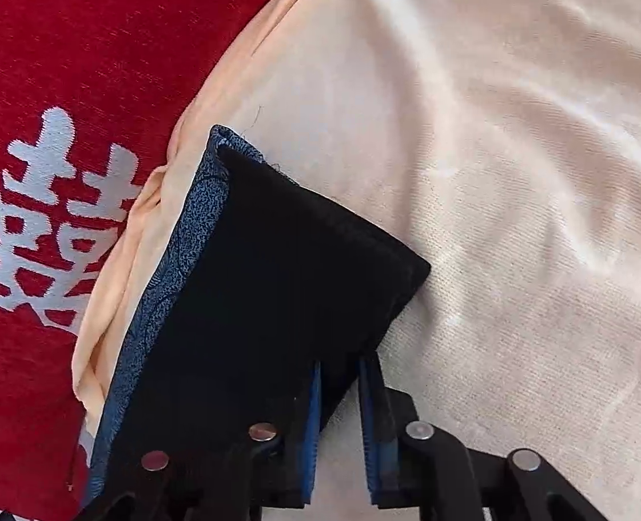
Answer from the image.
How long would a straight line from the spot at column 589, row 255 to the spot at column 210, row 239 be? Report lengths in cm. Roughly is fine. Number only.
17
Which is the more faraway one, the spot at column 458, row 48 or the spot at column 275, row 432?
spot at column 458, row 48
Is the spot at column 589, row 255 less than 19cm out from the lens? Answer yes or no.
Yes
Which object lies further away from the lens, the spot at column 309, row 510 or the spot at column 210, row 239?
spot at column 210, row 239
